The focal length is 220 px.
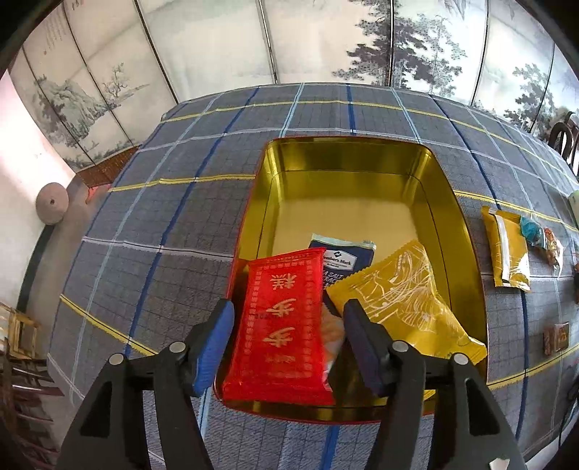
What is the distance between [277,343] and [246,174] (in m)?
0.204

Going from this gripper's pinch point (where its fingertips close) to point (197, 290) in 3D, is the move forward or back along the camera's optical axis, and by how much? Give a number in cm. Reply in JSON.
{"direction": "forward", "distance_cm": 5.9}

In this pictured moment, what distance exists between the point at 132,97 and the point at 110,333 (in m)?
1.212

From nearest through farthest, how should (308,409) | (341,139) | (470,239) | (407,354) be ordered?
(407,354) < (308,409) < (470,239) < (341,139)

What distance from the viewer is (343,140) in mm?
201

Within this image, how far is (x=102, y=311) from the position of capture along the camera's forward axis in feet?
0.616

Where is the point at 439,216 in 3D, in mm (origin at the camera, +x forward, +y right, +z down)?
(179, 145, -28)

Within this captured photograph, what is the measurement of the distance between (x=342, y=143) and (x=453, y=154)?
194 mm

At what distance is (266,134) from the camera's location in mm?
300

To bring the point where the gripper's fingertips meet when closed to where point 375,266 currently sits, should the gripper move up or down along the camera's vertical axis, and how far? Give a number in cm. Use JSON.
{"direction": "up", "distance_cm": 2.1}

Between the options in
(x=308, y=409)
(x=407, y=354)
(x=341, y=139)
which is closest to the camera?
(x=407, y=354)

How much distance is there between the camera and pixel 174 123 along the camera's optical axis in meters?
0.393

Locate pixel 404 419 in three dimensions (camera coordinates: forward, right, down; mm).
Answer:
(41, 32, 47)

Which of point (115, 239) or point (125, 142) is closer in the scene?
point (115, 239)

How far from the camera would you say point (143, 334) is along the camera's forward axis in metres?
0.171

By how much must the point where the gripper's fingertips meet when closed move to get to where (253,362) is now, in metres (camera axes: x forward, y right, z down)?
(-0.020, -0.019, 0.030)

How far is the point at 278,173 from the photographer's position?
0.788 feet

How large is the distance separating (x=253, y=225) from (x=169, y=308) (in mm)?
113

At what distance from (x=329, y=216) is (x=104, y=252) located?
0.300 metres

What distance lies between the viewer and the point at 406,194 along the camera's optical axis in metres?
0.213

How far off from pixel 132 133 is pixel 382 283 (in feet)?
4.850

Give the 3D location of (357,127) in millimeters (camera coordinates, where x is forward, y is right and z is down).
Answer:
(286, 102, -175)

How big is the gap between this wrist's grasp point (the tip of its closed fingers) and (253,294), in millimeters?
31

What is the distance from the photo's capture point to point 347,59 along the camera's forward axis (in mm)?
628

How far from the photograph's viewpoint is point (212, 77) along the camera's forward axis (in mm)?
733

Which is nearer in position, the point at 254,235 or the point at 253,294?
the point at 253,294

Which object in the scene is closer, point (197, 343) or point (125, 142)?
point (197, 343)
